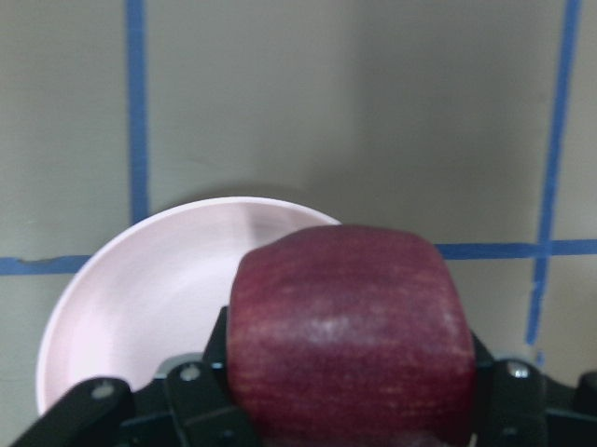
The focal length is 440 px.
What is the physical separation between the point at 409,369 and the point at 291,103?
0.550ft

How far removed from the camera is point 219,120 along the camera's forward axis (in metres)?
0.23

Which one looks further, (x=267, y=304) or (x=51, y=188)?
(x=51, y=188)

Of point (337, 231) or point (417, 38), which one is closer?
point (337, 231)

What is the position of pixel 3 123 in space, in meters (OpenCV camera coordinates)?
(-0.154, -0.050, 0.221)

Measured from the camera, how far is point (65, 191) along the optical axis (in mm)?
230

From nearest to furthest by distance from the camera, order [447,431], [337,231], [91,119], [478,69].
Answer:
[447,431]
[337,231]
[91,119]
[478,69]

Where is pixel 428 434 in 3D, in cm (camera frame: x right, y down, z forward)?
(3.1, 5.4, 11.1)

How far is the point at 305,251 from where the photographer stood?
131 mm

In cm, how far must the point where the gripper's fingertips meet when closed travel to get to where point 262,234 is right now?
8.8

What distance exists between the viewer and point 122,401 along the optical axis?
0.336ft

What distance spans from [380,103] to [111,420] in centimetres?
20.4

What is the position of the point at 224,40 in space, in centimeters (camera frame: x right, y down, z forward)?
(-4.3, -9.5, 22.9)

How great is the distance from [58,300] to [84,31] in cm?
14.3

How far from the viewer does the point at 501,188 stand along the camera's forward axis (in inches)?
10.40

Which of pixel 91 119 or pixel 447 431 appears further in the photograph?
pixel 91 119

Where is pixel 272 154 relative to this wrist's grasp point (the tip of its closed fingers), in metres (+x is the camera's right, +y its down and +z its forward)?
(-0.030, -0.076, 0.083)

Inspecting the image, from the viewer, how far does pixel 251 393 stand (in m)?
0.11

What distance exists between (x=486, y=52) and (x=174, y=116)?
0.18 metres

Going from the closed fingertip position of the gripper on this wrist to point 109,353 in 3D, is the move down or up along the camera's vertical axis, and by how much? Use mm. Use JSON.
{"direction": "down", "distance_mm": 32}

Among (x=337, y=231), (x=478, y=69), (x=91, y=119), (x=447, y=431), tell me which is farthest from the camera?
(x=478, y=69)

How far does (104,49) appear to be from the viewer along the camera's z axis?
222mm

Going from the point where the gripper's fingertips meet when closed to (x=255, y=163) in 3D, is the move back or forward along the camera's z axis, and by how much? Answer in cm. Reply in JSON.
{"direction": "forward", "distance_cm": 8.2}

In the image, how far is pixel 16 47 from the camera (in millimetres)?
216

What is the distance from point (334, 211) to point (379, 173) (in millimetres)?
34

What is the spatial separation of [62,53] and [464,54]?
21.5 centimetres

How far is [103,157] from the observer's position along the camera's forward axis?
230 millimetres
